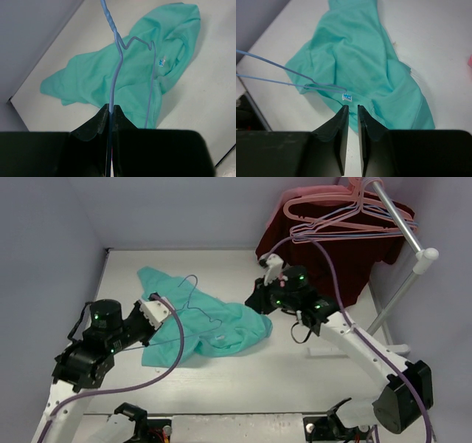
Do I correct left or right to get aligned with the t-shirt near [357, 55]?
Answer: Right.
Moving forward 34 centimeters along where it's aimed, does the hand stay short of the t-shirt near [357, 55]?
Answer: No.
